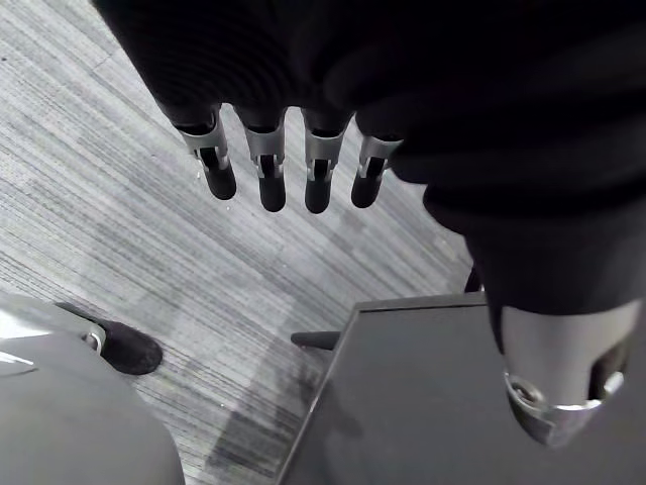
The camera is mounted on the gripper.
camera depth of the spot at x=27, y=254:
44.5 centimeters
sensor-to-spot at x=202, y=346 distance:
53.9 centimeters
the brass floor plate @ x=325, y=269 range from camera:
no brass floor plate in this image
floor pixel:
x=122, y=244
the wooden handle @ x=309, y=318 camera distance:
not visible
